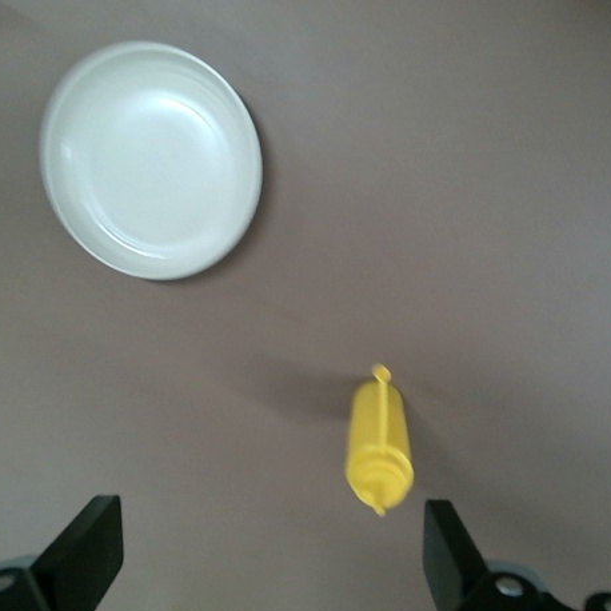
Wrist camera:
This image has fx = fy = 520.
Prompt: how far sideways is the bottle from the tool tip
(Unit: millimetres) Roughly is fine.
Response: Roughly 61 millimetres to the right.

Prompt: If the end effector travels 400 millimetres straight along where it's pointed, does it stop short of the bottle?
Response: Nope

